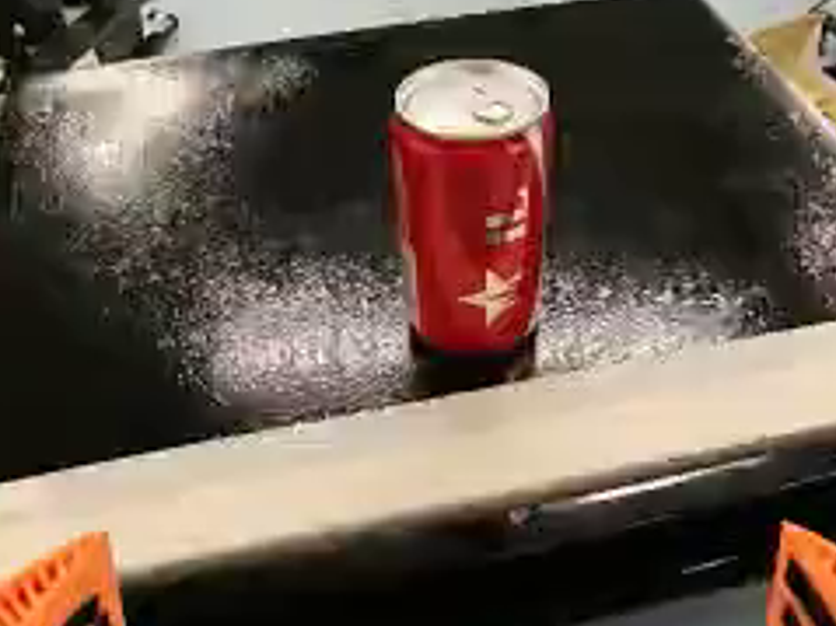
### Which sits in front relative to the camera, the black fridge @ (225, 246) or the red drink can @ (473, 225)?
The red drink can

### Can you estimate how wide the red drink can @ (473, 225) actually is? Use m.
~0.055 m

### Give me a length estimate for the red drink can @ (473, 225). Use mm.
~116 mm

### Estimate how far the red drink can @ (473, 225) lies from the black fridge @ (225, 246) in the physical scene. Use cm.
~15.4 cm

